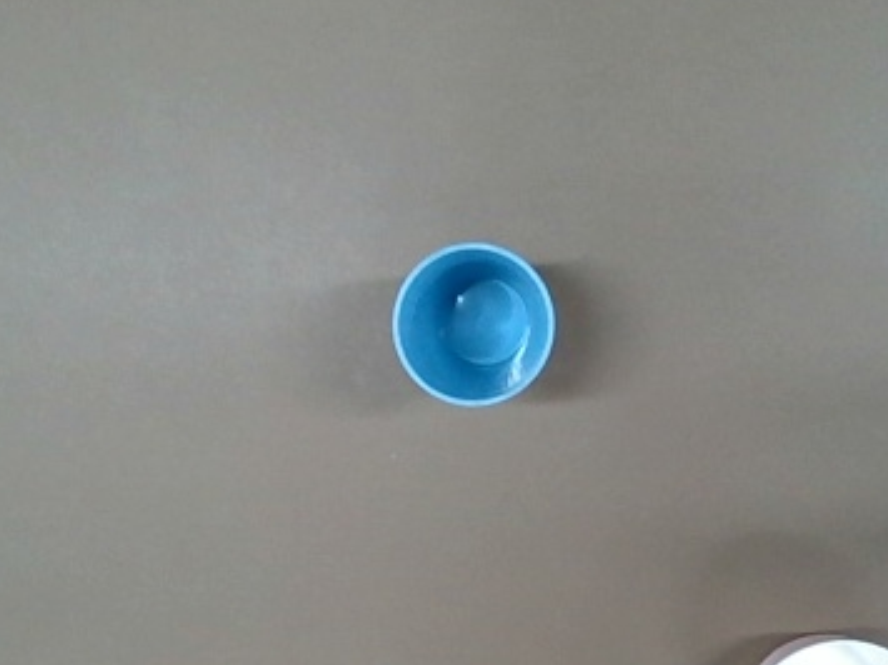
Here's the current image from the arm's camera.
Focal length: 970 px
the blue cup width (mm) = 90
